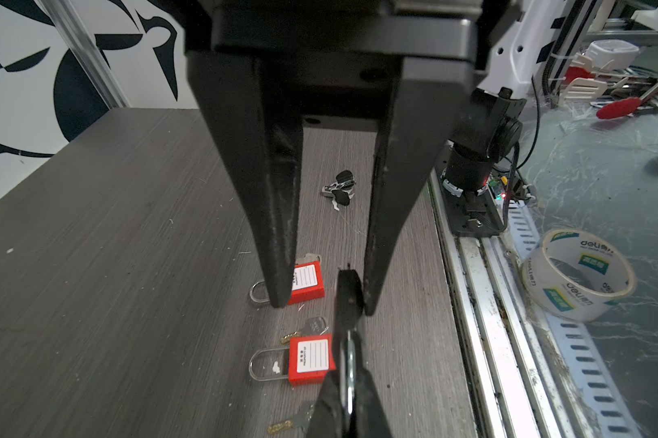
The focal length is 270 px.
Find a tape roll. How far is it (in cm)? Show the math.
Position in the image: (575, 250)
Opposite edges: (550, 312), (606, 241)
Span in the image = √((606 - 550)² + (312 - 241)²) = 90 px
True span ≈ 9.9 cm
Depth = focal length × true span / span in the image = 270 × 9.9 / 90 = 29.7 cm
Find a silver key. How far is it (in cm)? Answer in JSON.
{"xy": [299, 421], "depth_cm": 24.9}
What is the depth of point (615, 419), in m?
0.243
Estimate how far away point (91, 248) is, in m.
0.380
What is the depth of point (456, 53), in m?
0.066
